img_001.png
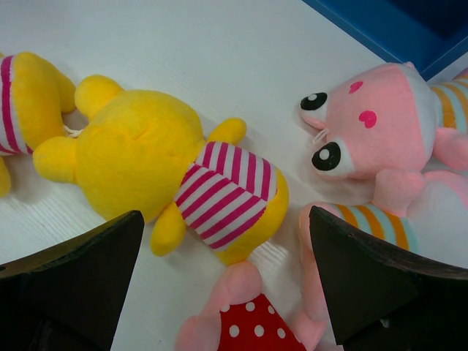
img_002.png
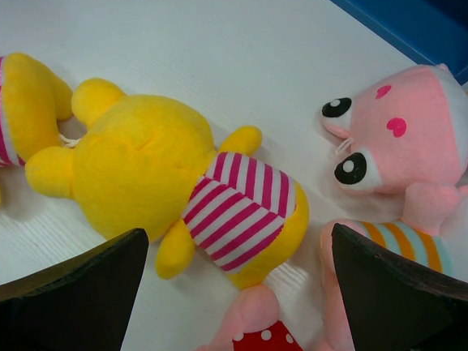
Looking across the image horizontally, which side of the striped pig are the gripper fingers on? left
